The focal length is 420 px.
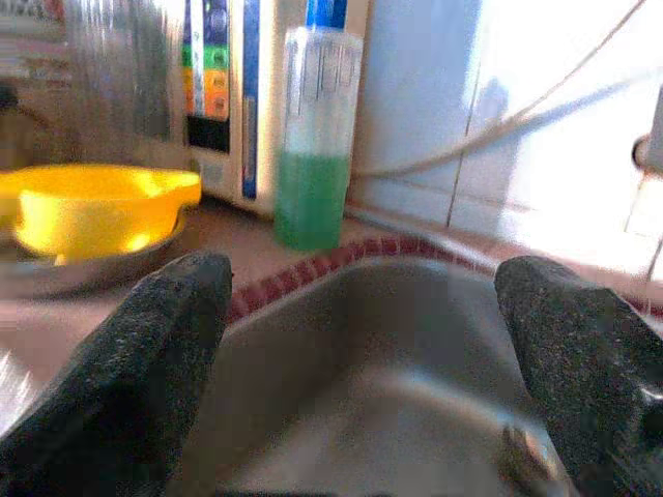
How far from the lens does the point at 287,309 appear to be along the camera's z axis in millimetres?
306

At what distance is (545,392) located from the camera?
79 millimetres

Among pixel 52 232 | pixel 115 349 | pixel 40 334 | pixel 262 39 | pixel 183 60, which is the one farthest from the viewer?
pixel 183 60

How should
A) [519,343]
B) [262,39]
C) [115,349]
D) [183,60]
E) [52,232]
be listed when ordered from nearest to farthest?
[115,349] < [519,343] < [52,232] < [262,39] < [183,60]

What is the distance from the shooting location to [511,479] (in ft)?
1.130

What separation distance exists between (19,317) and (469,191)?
405 mm

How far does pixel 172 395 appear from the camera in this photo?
0.066m

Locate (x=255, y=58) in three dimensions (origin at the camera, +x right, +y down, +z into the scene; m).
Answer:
(-0.062, -0.152, 0.342)

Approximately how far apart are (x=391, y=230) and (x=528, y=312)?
357 millimetres

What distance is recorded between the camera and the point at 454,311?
0.393 m

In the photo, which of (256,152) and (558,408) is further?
(256,152)

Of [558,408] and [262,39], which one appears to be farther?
[262,39]

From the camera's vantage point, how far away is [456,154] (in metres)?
0.450

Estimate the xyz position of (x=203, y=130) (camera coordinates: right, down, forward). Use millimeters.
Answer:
(-121, -107, 396)

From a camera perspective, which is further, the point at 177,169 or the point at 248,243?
the point at 177,169

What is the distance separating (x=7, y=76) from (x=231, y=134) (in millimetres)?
184

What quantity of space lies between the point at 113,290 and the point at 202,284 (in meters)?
0.207

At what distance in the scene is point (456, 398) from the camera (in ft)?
1.326

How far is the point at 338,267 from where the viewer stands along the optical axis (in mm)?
360

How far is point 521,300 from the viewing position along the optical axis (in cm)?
8.9

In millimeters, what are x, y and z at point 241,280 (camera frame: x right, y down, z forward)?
(-63, 27, 298)

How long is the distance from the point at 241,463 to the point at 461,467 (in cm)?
18.9
